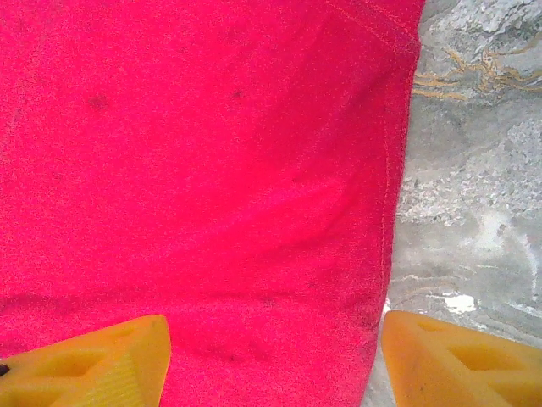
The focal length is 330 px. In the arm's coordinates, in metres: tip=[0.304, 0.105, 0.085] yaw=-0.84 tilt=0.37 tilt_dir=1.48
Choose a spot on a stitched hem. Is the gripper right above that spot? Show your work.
Stitched hem: pixel (393, 174)
Where the gripper would land: (312, 250)
Error right in the picture ≈ 0.036 m
Error up in the picture ≈ 0.037 m
Picture right, in the arm's axes = (cos(yaw), sin(yaw)) = (cos(-0.84), sin(-0.84)) = (0.667, -0.745)
Picture up, in the arm's axes = (-sin(yaw), cos(yaw)) = (0.745, 0.667)
Move = error right × picture right + error up × picture up = 0.036 × (0.667, -0.745) + 0.037 × (0.745, 0.667) = (0.052, -0.002) m
Target = tip + move = (0.304, 0.105) + (0.052, -0.002) = (0.356, 0.103) m
Distance to move = √(0.052² + (-0.002)²) = 0.052 m
Lined up (within 0.02 m)? 0.052 ≥ 0.02, so no
